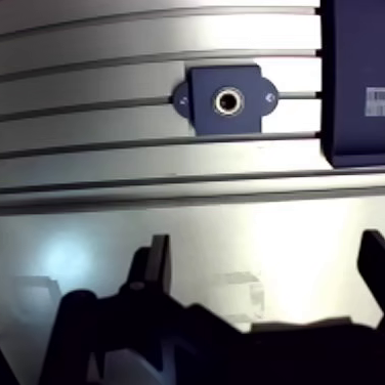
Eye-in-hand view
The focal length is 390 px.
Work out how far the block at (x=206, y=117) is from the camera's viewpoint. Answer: About 42.3cm
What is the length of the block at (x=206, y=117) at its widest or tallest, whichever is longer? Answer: About 11.7cm
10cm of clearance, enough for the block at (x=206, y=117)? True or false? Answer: True
